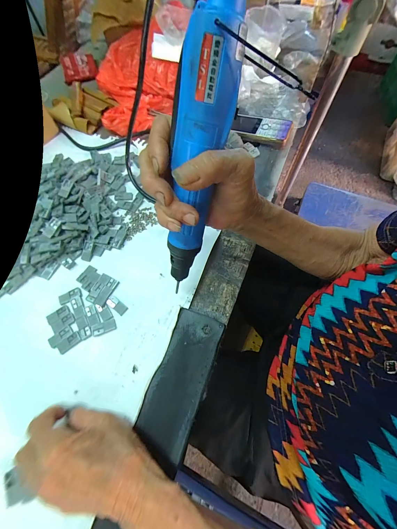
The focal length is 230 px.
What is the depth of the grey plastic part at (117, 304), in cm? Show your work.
Edge pixels: (108, 298), (125, 312)
True size ≈ 2.8 cm
Apparent size = √((125 - 108)² + (312 - 298)²) = 22 px
Distance = focal length · true size / apparent size = 230 · 2.8 / 22 = 29.3 cm
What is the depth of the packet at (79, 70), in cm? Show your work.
Edge pixels: (62, 71), (96, 63)
True size ≈ 8.6 cm
Apparent size = √((96 - 62)² + (71 - 63)²) = 35 px
Distance = focal length · true size / apparent size = 230 · 8.6 / 35 = 56.5 cm
